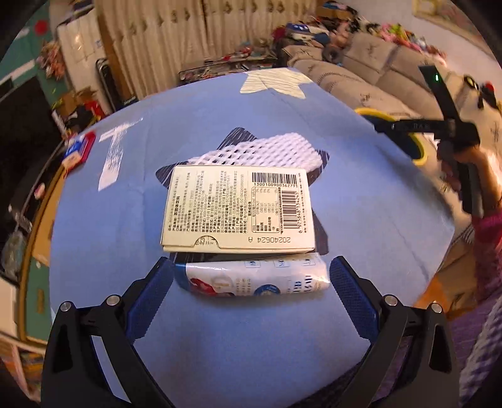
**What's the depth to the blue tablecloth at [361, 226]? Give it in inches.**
About 6.8 in

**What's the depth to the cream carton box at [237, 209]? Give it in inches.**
About 5.6 in

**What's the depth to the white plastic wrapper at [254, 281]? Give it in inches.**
About 5.0 in

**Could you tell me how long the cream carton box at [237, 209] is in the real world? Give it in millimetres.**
About 114 mm

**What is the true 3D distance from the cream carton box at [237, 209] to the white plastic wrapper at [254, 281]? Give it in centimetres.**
About 5.4 cm

